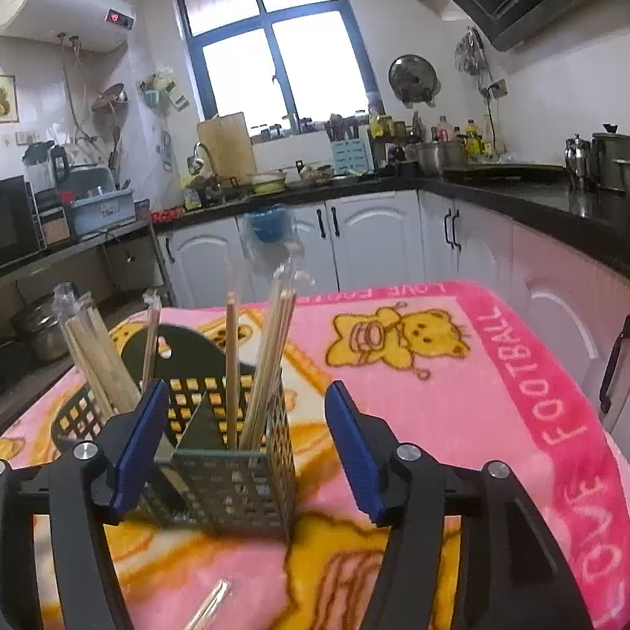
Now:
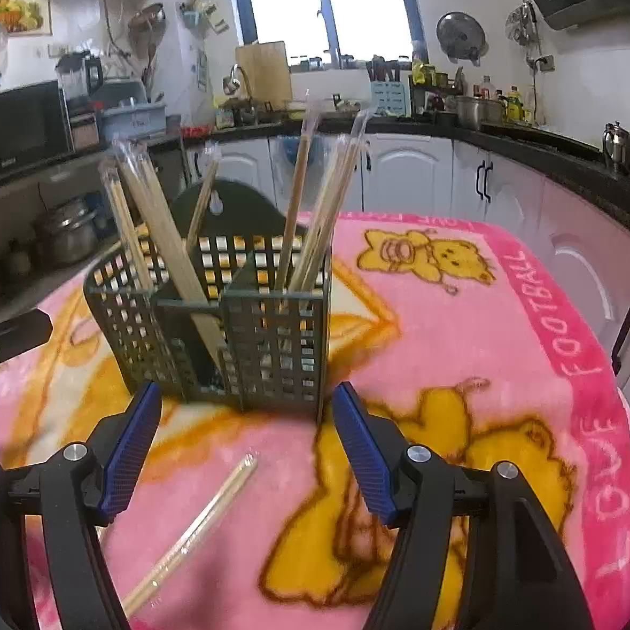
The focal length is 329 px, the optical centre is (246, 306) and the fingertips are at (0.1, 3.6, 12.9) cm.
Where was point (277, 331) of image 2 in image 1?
[232, 480]
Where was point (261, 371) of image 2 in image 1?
[225, 507]
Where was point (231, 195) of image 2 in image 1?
[177, 340]
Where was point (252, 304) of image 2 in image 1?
[205, 461]
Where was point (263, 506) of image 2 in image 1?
[240, 621]
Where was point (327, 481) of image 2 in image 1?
[298, 597]
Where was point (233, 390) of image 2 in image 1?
[203, 521]
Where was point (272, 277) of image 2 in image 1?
[228, 414]
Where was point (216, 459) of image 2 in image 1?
[194, 581]
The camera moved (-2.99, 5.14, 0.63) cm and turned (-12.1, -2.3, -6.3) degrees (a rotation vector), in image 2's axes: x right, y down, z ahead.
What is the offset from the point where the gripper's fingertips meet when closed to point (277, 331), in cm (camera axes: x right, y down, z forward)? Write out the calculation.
Match in image 1: (232, 480)
Lens distortion: too large to triangulate
Estimated depth ≈ 19.7 cm
Right of the camera = (x − centre x) × depth / focal length = (277 − 246) × 19.7 / 329 = 1.9 cm
Down from the camera = (y − centre y) × depth / focal length = (331 − 306) × 19.7 / 329 = 1.5 cm
Offset = (right, down, depth) − fingertips = (1.9, 1.5, 19.7) − (0.1, 3.6, 12.9) = (1.8, -2.1, 6.8) cm
Would the fingertips close on that exact spot? no
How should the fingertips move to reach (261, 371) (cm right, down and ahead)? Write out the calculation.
Match in image 1: (225, 507)
Lens distortion: too large to triangulate
Estimated depth ≈ 22.2 cm
Right of the camera = (x − centre x) × depth / focal length = (261 − 246) × 22.2 / 329 = 1.0 cm
Down from the camera = (y − centre y) × depth / focal length = (371 − 306) × 22.2 / 329 = 4.4 cm
Offset = (right, down, depth) − fingertips = (1.0, 4.4, 22.2) − (0.1, 3.6, 12.9) = (0.9, 0.8, 9.3) cm
Would the fingertips close on that exact spot? no
